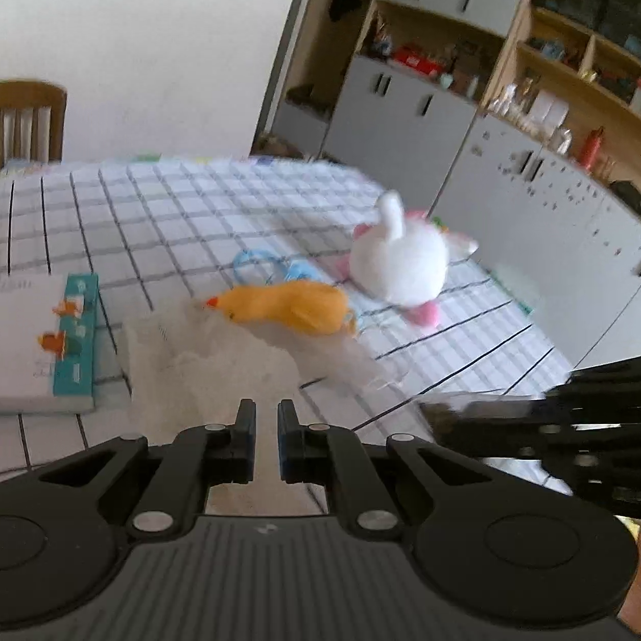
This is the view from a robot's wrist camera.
In a copy of this image mirrored left-to-right, is the white plush bunny to the left or right of the yellow plush duck?
A) right B) left
=> B
If this image were rotated 180 degrees, on which side of the yellow plush duck would the white plush bunny be, left or right?
A) right B) left
=> B
